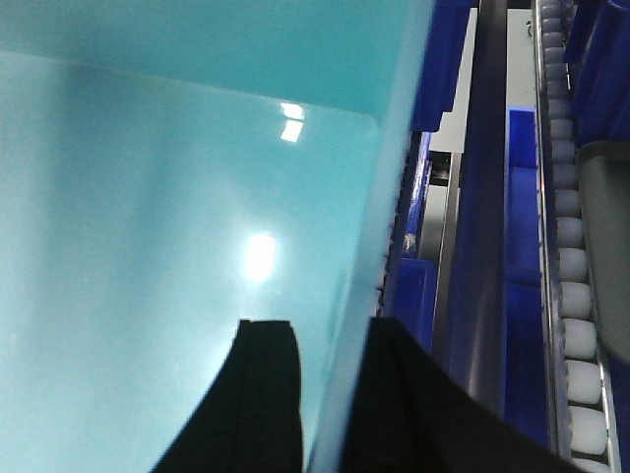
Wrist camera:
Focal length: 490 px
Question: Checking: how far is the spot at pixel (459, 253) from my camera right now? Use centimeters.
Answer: 39.8 centimeters.

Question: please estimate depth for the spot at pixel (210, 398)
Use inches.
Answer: Looks like 3.3 inches.

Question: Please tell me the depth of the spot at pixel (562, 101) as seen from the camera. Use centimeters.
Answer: It's 55.7 centimeters away.

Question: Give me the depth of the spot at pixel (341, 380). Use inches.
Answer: I'd say 3.7 inches.

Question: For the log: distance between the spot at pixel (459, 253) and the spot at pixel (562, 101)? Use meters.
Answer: 0.279 meters

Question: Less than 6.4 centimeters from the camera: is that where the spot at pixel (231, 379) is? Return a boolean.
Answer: false

